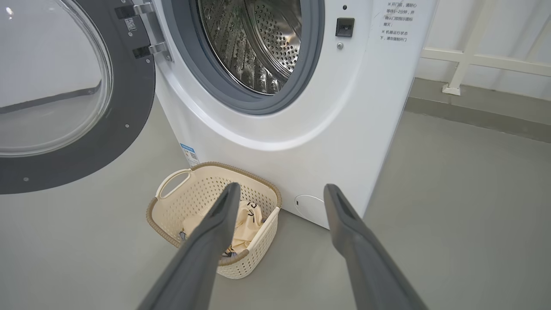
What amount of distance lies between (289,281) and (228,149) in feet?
1.09

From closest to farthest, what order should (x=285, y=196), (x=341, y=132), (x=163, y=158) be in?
(x=341, y=132), (x=285, y=196), (x=163, y=158)

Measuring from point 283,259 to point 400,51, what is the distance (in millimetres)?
457

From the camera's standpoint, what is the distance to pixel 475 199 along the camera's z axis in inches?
22.66

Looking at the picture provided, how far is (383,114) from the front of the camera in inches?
10.94

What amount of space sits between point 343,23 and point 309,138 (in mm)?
181

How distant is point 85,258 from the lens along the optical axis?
0.53 meters

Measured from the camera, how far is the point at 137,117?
18.50 inches

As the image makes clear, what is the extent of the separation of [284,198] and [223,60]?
362 mm

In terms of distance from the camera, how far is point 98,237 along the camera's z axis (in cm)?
57.3

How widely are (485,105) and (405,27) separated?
0.96m

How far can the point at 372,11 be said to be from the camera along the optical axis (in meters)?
0.22

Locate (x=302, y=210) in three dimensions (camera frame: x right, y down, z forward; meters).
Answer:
(0.071, 0.137, 0.528)

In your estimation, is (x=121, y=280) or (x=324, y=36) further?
(x=121, y=280)

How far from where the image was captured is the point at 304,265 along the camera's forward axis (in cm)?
47.7

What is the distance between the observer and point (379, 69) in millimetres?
250

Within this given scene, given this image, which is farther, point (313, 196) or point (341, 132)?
point (313, 196)

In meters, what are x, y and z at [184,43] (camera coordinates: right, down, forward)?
(-0.180, -0.225, 0.420)

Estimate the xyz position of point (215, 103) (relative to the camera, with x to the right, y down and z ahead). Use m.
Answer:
(-0.132, -0.119, 0.481)

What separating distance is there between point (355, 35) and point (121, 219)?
0.74 metres

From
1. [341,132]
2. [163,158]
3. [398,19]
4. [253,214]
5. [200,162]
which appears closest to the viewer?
[398,19]

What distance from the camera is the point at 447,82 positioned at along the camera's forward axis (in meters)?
0.94

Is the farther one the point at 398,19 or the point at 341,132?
the point at 341,132
